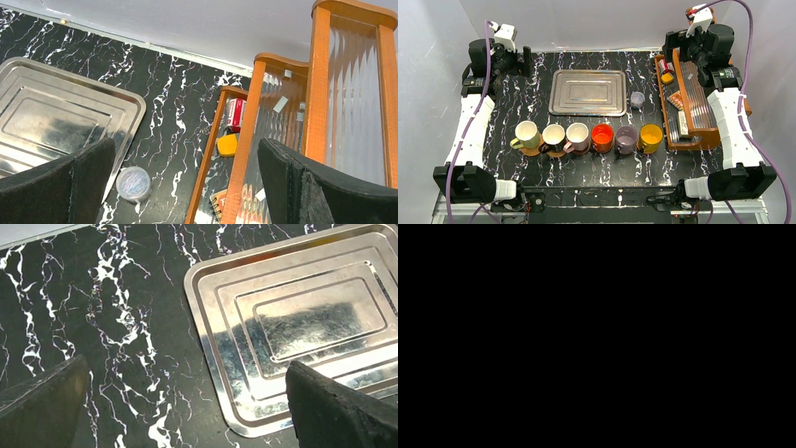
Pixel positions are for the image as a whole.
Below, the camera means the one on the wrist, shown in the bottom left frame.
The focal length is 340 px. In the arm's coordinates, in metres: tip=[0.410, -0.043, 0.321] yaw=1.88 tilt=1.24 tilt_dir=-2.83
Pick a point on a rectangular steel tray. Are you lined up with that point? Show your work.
Rectangular steel tray: at (323, 317)
Going straight down, the gripper lands at: (187, 425)
Gap right in the picture ≈ 0.195 m
Gap up in the picture ≈ 0.149 m
Picture right, in the arm's axes = (cos(yaw), sin(yaw)) = (cos(1.88), sin(1.88)) = (-0.304, 0.953)
Picture up, in the arm's axes = (-sin(yaw), cos(yaw)) = (-0.953, -0.304)
Move = gap right · picture right + gap up · picture up = 0.195 · (-0.304, 0.953) + 0.149 · (-0.953, -0.304) = (-0.201, 0.141) m
New position = tip + move = (0.410, -0.043) + (-0.201, 0.141) = (0.209, 0.098) m
Distance to move = √((-0.201)² + 0.141²) = 0.246 m
Lined up (within 0.02 m)? 0.246 ≥ 0.02, so no
